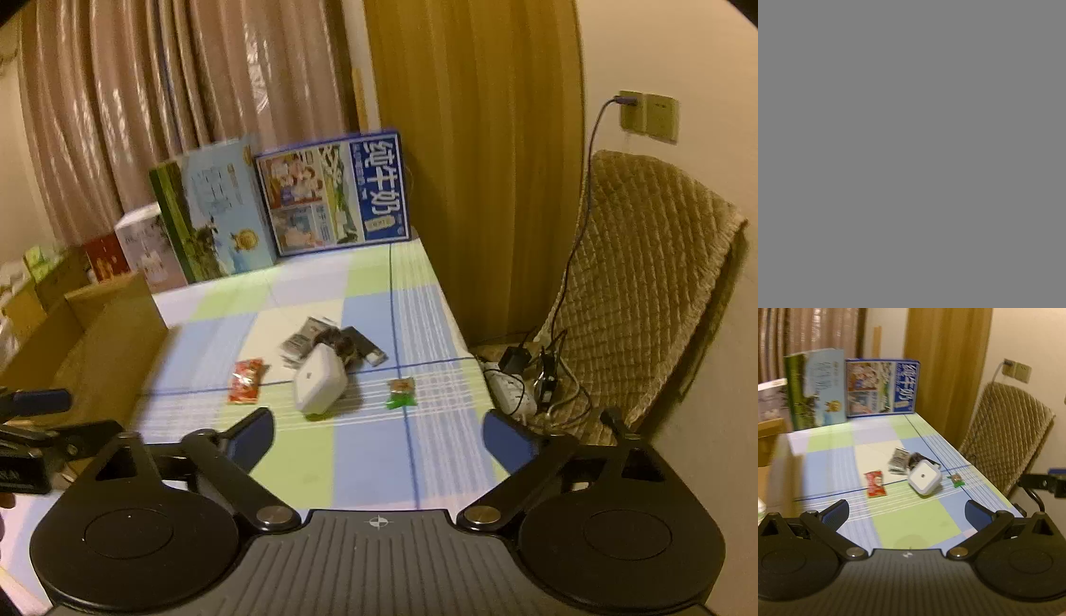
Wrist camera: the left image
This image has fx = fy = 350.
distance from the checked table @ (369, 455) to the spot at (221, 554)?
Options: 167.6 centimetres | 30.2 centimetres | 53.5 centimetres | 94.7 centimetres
30.2 centimetres
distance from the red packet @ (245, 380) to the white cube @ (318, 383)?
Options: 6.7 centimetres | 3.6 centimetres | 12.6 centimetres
12.6 centimetres
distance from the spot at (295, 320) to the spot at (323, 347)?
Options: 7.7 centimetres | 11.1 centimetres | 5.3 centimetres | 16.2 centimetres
16.2 centimetres
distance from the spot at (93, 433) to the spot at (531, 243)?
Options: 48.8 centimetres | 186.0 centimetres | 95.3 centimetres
95.3 centimetres
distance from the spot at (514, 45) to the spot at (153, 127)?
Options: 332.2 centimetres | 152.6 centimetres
152.6 centimetres
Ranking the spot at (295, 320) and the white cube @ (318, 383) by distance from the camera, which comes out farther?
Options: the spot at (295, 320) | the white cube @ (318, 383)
the spot at (295, 320)
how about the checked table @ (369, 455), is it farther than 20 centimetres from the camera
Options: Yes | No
Yes
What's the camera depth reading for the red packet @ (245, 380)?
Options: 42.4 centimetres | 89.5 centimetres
42.4 centimetres
